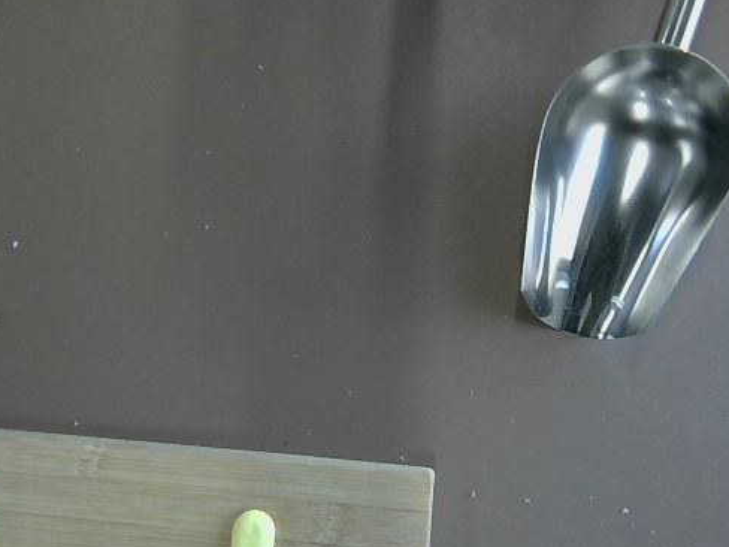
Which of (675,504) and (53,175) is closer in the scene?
(675,504)

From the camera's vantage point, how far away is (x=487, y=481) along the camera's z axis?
1.193 ft

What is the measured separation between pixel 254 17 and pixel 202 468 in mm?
253

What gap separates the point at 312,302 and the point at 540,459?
0.492 ft

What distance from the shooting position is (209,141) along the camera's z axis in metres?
0.402

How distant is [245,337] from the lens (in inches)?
15.34

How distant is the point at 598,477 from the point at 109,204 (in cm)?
31.1

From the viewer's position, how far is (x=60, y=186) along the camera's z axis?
413mm

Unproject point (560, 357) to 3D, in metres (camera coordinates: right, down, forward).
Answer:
(0.106, 0.045, 0.364)

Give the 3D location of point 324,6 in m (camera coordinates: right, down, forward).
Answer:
(-0.022, -0.151, 0.400)

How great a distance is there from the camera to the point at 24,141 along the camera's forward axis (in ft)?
1.372

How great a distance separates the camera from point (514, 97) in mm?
380

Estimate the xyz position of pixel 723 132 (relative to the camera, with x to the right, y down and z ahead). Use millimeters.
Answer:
(172, -68, 323)

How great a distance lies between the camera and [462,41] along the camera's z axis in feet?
1.269

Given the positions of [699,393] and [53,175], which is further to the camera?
[53,175]

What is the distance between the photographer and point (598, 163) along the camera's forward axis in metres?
0.344

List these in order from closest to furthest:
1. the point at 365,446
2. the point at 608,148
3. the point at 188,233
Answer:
the point at 608,148 → the point at 365,446 → the point at 188,233

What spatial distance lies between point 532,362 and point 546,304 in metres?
0.034

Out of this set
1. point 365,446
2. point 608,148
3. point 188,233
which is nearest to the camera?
point 608,148

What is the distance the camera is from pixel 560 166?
1.124ft

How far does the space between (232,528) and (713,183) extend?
0.988 ft

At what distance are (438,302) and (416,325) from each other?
17 millimetres

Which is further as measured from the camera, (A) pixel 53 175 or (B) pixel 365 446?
(A) pixel 53 175
